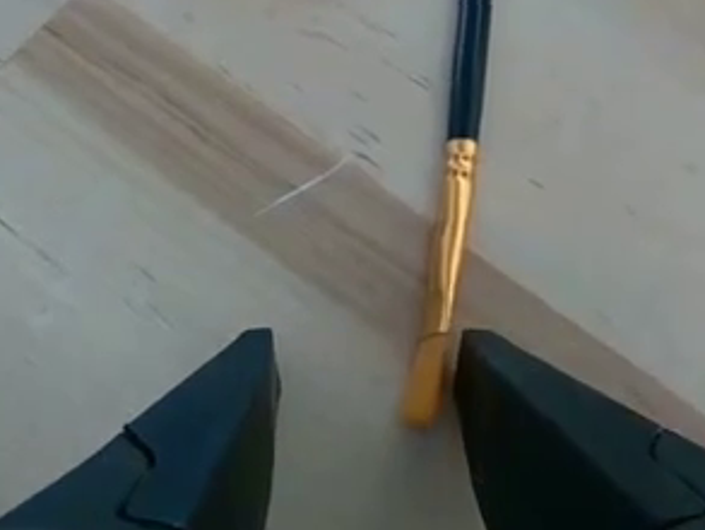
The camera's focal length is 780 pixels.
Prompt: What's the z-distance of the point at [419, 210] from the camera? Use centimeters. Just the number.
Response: 12.1

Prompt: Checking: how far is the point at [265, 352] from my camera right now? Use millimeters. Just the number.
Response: 99

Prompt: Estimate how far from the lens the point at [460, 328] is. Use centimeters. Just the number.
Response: 11.6

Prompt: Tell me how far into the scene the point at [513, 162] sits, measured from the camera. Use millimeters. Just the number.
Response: 124

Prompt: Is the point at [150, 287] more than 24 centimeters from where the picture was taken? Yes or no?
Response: no

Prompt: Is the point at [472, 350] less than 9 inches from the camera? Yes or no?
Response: yes

